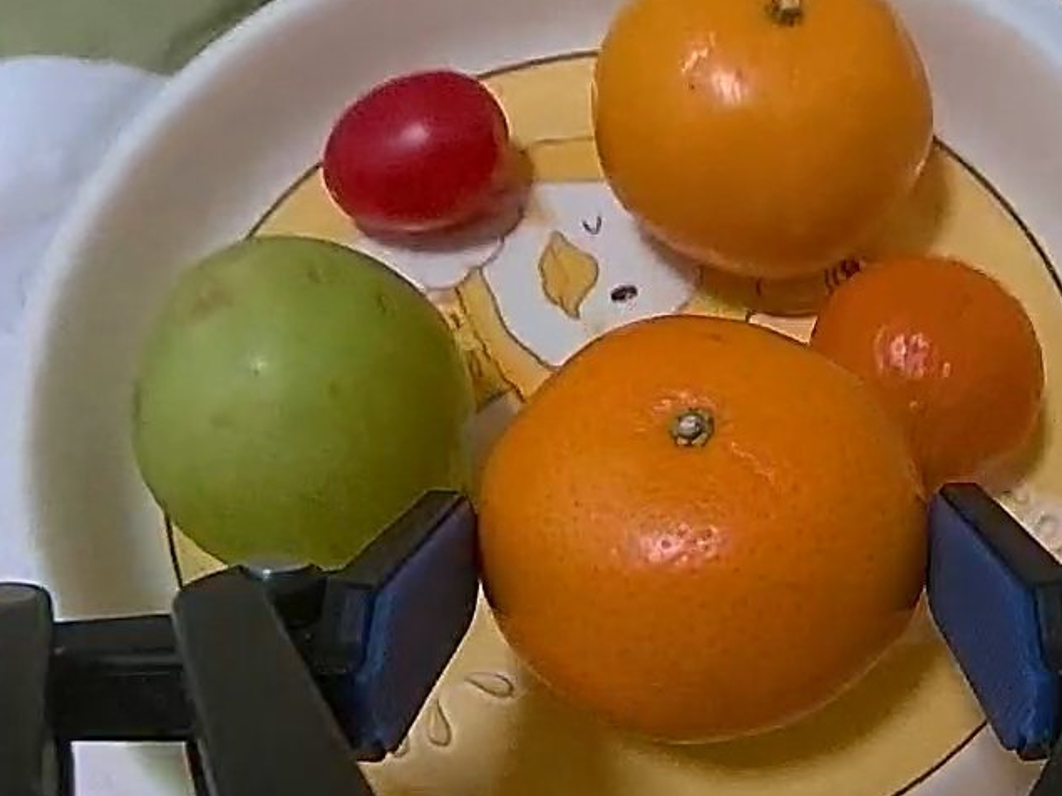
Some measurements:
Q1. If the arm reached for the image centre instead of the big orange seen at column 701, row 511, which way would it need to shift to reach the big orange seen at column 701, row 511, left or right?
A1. right

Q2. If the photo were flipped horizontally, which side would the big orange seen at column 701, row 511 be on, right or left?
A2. left

